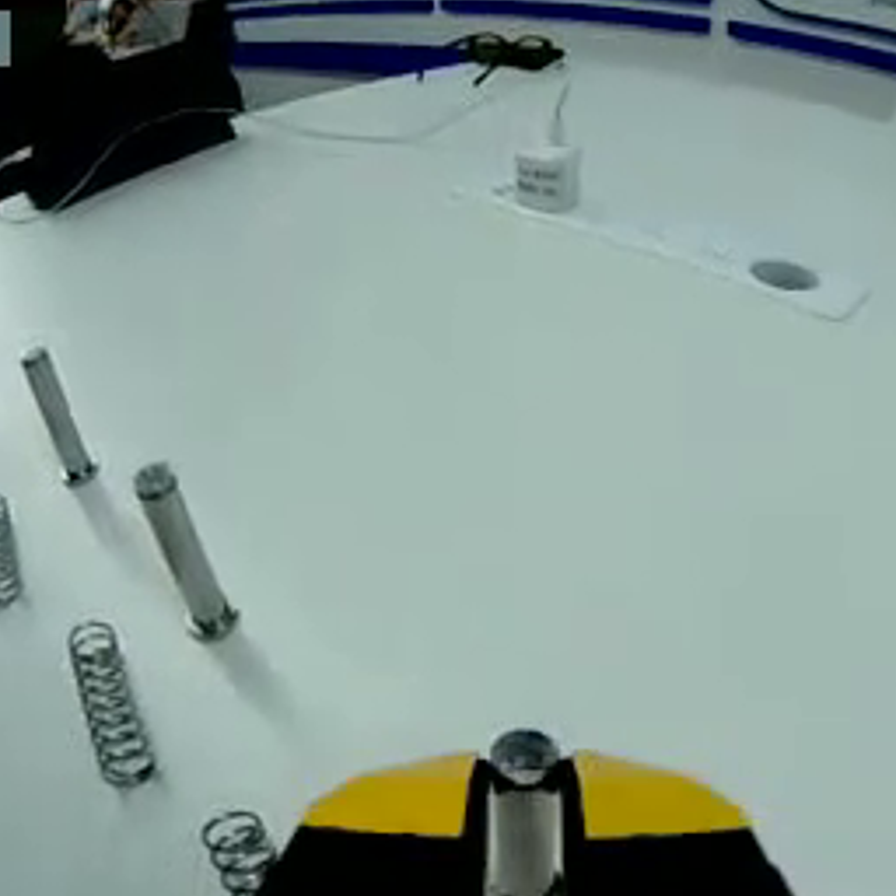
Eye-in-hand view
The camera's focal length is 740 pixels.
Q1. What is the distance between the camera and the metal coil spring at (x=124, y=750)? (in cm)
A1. about 15.9cm

